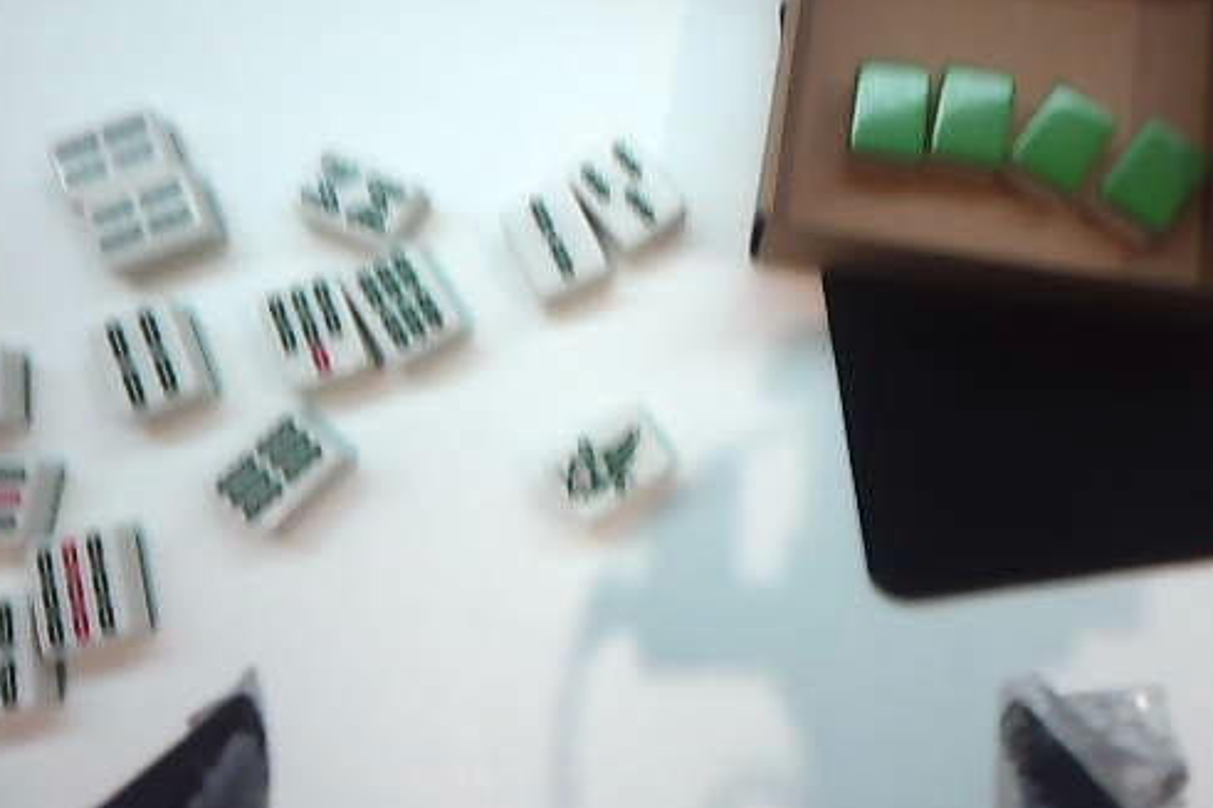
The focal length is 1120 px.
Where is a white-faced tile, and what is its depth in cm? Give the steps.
Pixel: (559, 255)
Edge pixels: (531, 199), (576, 290)
Size in pixels = sqrt((576 - 531)^2 + (290 - 199)^2) = 102 px
True size: about 4.4 cm
Depth = focal length * true size / size in pixels = 1120 * 4.4 / 102 = 48.3 cm
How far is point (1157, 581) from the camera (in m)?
0.460
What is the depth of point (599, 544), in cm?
45.4
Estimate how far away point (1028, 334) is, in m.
0.484
